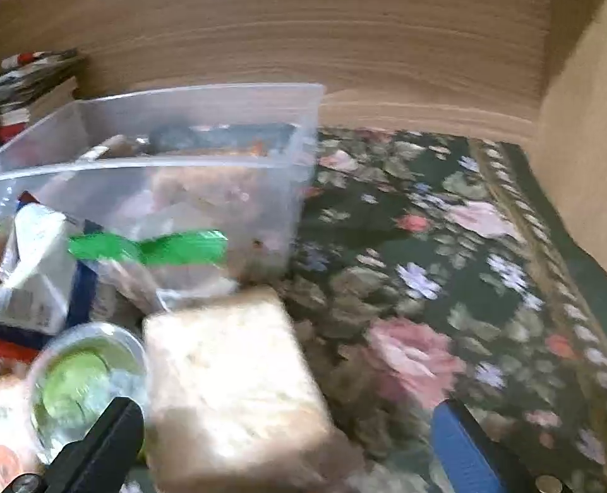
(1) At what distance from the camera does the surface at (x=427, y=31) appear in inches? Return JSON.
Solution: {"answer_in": 12.6}
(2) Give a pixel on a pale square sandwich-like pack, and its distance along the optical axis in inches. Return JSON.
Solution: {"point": [235, 395], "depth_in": 4.6}
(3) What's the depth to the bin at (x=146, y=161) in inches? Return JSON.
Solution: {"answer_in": 7.5}
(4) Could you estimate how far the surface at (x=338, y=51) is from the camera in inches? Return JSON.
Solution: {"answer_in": 13.8}
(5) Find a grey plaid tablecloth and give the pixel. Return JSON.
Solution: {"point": null}
